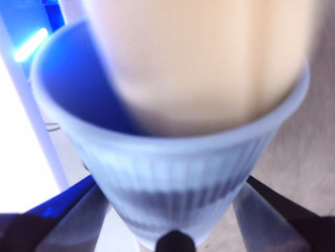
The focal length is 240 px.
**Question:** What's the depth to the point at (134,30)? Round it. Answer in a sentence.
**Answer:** The point at (134,30) appears at a camera distance of 4in.

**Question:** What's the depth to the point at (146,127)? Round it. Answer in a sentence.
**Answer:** The point at (146,127) appears at a camera distance of 5in.

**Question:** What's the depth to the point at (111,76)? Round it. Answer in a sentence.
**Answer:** The point at (111,76) appears at a camera distance of 4in.

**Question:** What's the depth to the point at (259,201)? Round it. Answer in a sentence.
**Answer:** The point at (259,201) appears at a camera distance of 4in.

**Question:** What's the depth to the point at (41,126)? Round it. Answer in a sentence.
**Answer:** The point at (41,126) appears at a camera distance of 12in.

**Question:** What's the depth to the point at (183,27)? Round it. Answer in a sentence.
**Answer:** The point at (183,27) appears at a camera distance of 4in.

